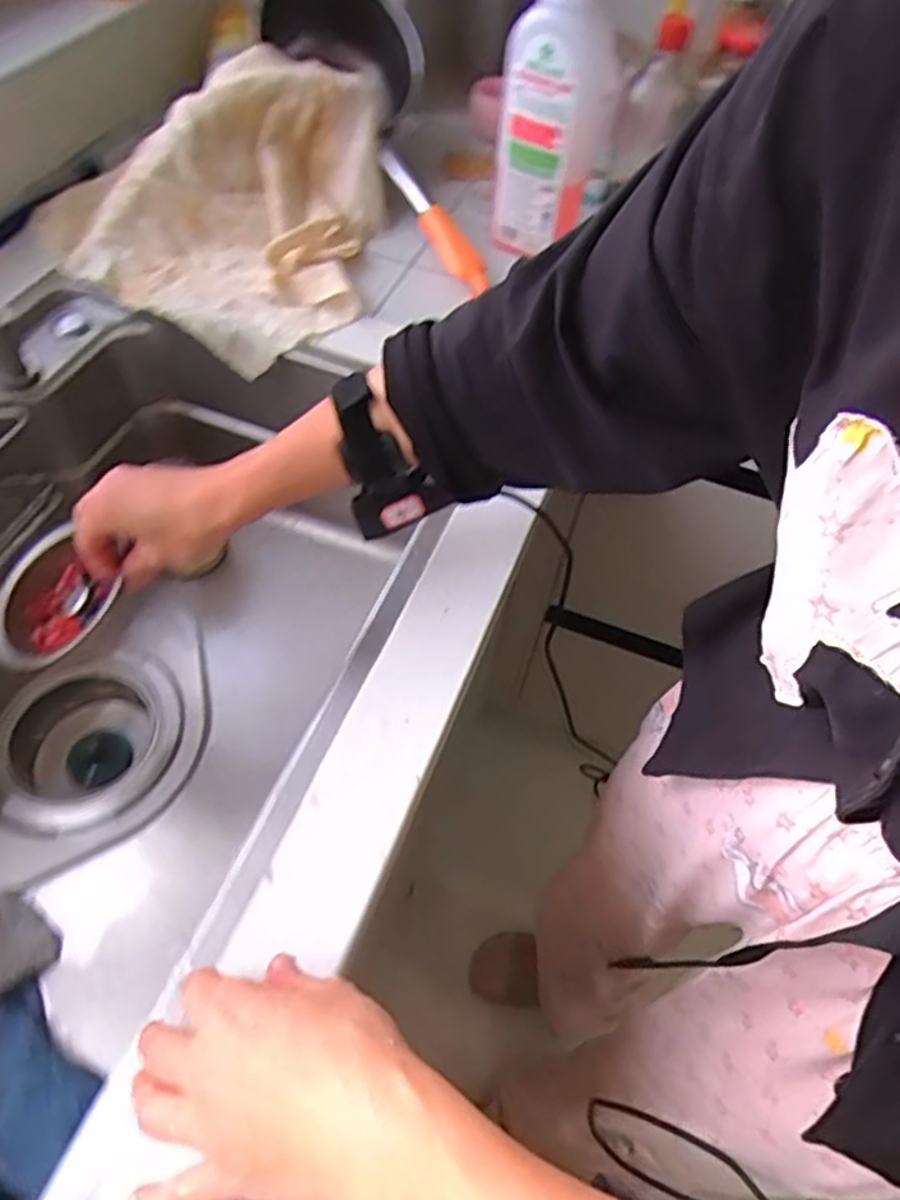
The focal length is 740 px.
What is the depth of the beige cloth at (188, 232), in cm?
71.4
